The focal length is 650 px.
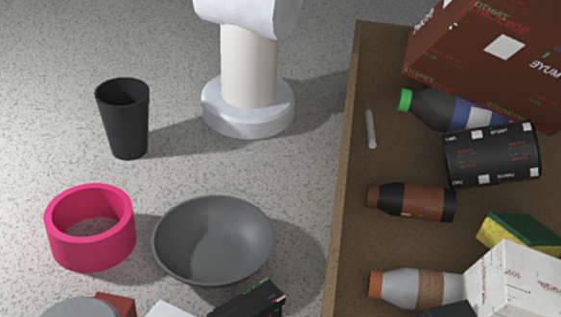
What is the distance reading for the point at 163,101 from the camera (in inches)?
38.09

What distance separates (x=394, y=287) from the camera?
67.2 cm

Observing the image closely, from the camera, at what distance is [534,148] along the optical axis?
743 millimetres

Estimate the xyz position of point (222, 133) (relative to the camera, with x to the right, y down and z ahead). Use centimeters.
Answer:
(-7.9, -3.4, 90.6)

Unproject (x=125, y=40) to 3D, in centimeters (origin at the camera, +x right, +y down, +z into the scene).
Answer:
(-25.4, -19.4, 109.1)

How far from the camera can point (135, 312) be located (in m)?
0.660

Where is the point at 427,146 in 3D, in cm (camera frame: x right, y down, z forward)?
(20.6, -1.8, 91.0)

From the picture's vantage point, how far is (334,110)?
96.9 centimetres

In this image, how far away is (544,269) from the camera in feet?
1.913

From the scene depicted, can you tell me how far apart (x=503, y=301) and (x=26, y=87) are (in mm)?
739

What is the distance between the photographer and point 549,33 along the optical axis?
2.102 ft

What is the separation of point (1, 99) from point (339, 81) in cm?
49.5

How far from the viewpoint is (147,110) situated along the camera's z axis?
2.722ft

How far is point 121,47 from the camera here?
1075 mm

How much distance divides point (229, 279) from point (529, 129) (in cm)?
38.6
